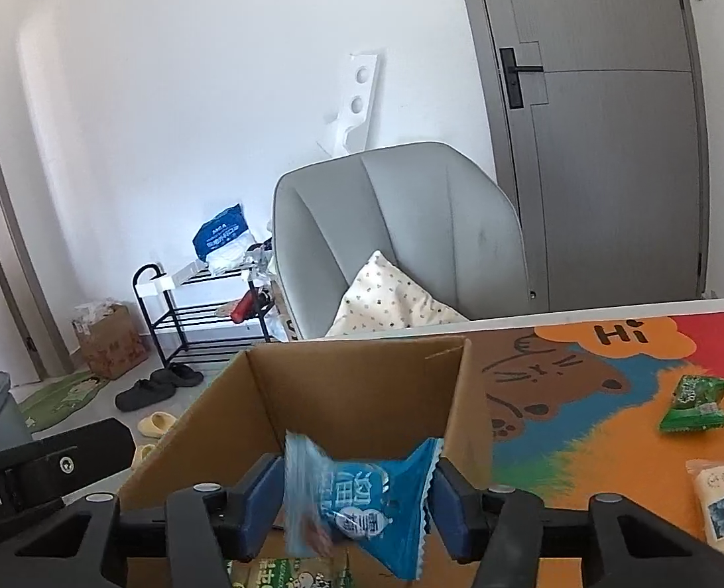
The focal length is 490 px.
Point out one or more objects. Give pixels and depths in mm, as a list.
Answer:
- green-and-white wrapper (292, 583): 218 mm
- blue snack packet (368, 510): 121 mm
- worktop (604, 441): 310 mm
- open cardboard box (359, 388): 310 mm
- green packet (695, 404): 280 mm

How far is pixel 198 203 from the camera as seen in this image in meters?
2.098

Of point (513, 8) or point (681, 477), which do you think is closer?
point (681, 477)

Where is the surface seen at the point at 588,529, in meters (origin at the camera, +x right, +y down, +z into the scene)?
(0.043, 0.043, 0.078)

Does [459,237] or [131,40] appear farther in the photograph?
[131,40]

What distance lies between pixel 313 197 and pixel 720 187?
1.540 m

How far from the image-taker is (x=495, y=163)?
1751mm

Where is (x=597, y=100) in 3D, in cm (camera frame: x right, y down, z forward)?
(85.4, -72.7, 157.0)

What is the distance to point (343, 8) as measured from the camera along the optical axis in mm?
1645

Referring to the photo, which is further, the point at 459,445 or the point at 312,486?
the point at 459,445

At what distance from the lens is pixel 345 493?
0.124 meters

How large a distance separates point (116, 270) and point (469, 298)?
205.0 cm

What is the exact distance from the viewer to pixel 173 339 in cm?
236.2

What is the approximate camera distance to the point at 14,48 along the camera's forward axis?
1.930 m

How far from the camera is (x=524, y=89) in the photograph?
5.327 ft

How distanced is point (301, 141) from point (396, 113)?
0.391 metres

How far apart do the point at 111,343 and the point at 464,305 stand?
1.977 metres

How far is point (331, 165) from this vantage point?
3.029ft
